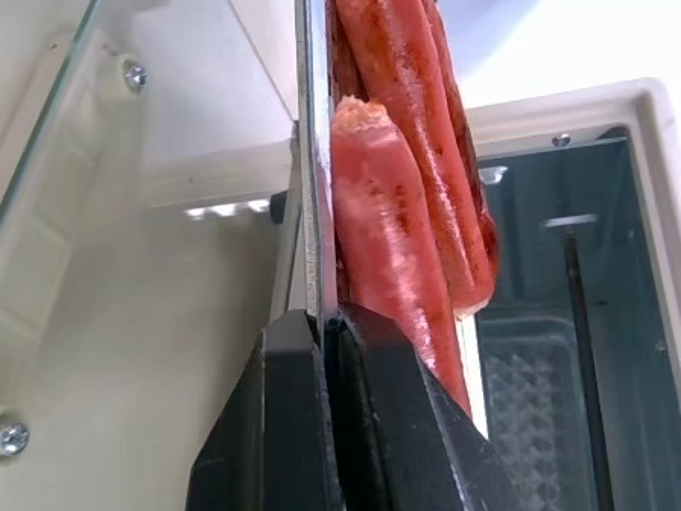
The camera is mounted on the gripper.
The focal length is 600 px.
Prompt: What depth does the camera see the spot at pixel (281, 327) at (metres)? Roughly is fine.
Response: 0.09 metres

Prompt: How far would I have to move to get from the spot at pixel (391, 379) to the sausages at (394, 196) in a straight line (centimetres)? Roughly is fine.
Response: 5 centimetres

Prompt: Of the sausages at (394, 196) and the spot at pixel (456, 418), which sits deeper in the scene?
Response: the sausages at (394, 196)

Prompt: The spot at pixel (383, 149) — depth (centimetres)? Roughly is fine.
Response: 11 centimetres

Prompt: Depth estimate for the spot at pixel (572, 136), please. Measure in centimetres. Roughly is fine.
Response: 26 centimetres

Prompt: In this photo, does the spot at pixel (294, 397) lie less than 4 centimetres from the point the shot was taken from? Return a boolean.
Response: false

